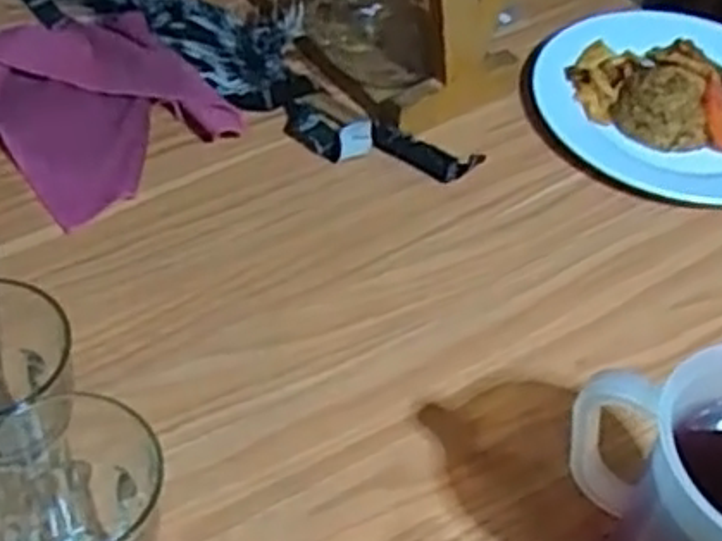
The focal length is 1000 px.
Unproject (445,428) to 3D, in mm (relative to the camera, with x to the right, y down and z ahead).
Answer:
(55, 103, 652)

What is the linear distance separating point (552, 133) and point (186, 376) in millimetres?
393

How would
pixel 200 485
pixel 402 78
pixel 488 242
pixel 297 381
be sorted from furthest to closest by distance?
pixel 402 78, pixel 488 242, pixel 297 381, pixel 200 485

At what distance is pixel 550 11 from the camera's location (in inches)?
39.63

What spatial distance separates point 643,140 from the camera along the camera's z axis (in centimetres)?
84.1

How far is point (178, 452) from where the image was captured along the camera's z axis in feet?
2.046

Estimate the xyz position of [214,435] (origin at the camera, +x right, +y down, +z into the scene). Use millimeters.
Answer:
(-93, 104, 636)

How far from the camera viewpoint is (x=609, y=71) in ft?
2.911

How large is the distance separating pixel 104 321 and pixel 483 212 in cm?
30.1

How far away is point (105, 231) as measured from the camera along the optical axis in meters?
0.742

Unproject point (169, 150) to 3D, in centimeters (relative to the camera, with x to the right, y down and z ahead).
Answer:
(-15.4, -9.6, 80.9)

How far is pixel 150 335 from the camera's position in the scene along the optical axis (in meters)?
0.681

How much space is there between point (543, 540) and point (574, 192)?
12.30 inches

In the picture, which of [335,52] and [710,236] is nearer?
[710,236]

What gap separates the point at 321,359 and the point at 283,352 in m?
0.026

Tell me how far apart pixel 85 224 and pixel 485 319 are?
302mm

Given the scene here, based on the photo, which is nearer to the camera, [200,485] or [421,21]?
[200,485]

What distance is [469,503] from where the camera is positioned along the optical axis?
619 mm

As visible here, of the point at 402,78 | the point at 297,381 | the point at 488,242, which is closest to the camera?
the point at 297,381

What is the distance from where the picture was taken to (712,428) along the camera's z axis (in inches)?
21.04

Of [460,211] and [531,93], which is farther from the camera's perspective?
[531,93]

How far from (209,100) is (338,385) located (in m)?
0.282

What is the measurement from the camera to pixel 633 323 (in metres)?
0.724
